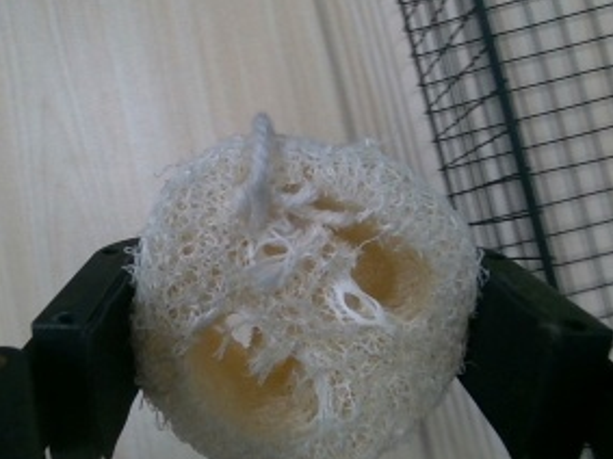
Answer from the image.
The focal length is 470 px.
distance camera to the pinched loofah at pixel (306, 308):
6.6 cm
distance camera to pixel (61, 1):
22.0 cm
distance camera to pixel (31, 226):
21.5 cm
